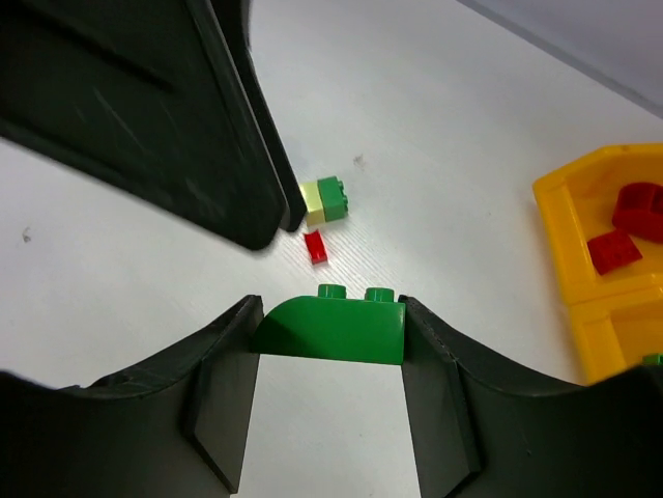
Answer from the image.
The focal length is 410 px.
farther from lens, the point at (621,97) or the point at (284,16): the point at (284,16)
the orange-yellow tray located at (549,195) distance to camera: 365 mm
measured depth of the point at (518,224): 393 mm
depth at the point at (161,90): 82 mm
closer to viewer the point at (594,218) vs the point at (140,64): the point at (140,64)
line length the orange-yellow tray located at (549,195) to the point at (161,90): 367 mm
